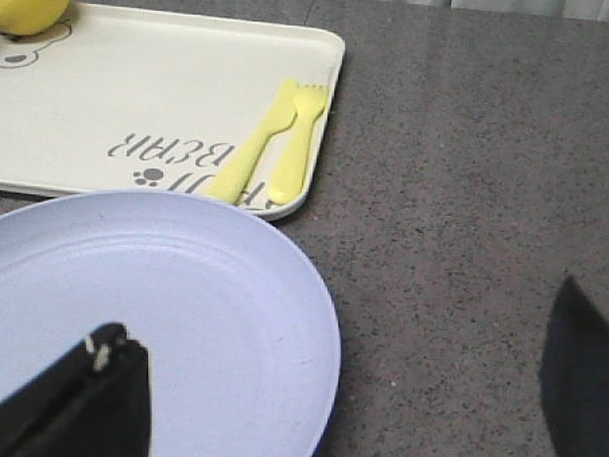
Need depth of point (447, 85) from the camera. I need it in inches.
It's about 21.6in away.
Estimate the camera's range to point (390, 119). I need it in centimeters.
About 50.9cm.
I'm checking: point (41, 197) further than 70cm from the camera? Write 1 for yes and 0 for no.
0
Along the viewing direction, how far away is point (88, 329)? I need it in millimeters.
351mm from the camera.
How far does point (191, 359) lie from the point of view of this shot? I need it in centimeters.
Depth: 33.7cm.
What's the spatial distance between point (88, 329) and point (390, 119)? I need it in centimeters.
Around 27.4cm, point to point.
